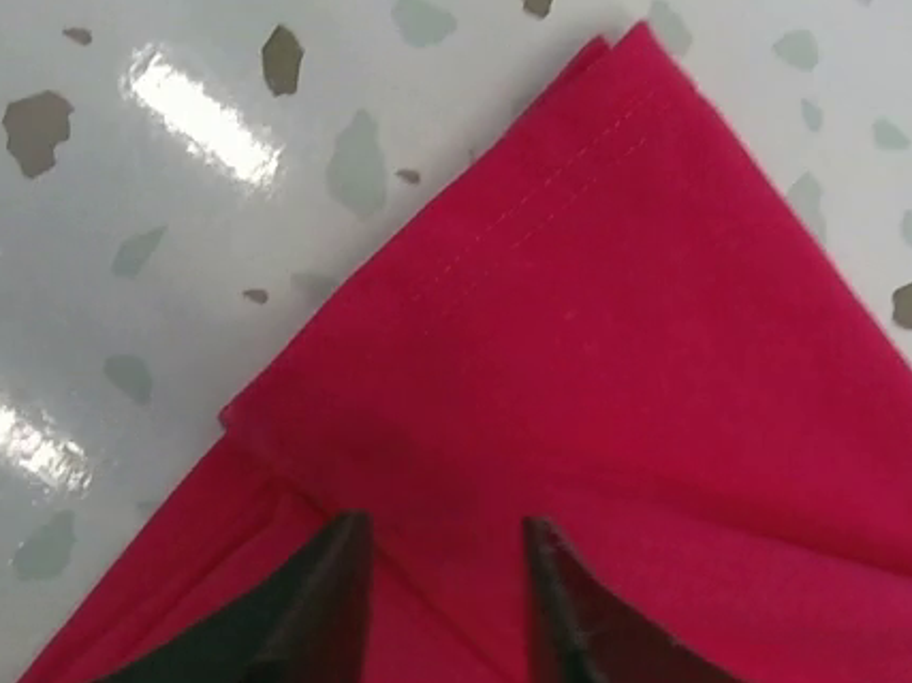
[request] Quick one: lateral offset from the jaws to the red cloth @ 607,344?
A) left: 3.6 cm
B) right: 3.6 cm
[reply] B
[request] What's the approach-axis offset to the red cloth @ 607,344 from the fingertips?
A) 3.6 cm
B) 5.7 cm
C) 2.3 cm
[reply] B
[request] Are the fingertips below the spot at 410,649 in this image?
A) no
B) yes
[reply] A
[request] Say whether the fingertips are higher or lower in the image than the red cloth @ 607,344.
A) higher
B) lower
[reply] B
